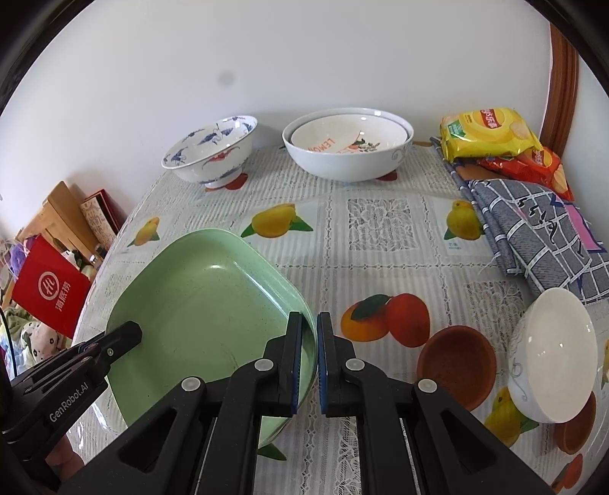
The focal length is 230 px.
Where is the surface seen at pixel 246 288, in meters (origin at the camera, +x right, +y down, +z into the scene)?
(-0.043, 0.019, 0.155)

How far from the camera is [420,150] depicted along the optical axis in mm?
362

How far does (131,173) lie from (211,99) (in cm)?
34.3

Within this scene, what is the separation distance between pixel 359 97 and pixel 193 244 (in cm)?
39.6

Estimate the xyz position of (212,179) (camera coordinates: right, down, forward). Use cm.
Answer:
(-15.2, -12.6, 33.2)

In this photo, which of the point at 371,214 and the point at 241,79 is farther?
the point at 241,79

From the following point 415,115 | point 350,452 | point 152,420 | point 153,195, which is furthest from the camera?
point 153,195

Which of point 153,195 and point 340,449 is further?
point 153,195

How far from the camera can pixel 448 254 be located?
0.742 ft

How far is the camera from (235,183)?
372 mm

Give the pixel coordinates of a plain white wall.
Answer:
(304, 56)

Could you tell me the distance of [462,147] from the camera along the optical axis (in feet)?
0.912

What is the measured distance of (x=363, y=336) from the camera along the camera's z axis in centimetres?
19.4

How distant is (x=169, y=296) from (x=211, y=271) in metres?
0.040

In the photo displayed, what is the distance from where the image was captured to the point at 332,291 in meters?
0.225

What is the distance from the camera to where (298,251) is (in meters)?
0.261

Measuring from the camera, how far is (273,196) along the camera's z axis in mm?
327

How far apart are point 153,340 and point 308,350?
0.402ft
